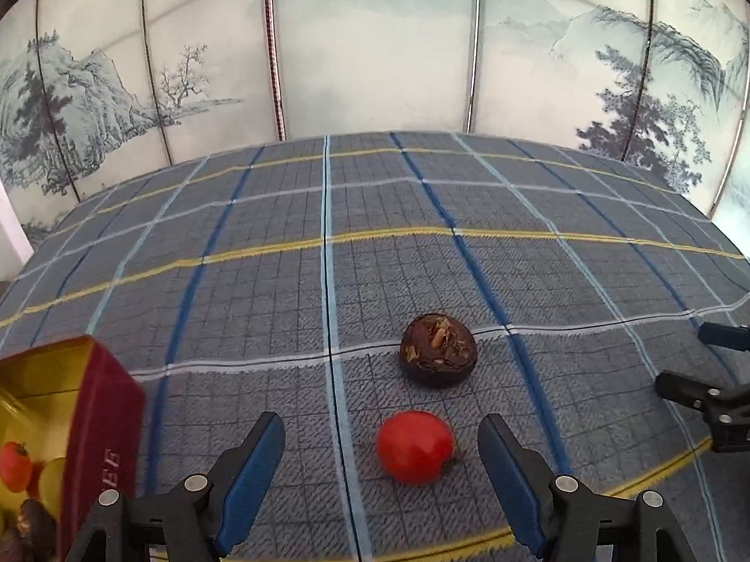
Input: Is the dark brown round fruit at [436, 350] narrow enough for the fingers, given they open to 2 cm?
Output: Nope.
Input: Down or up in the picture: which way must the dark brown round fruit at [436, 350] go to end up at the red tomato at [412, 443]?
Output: Down.
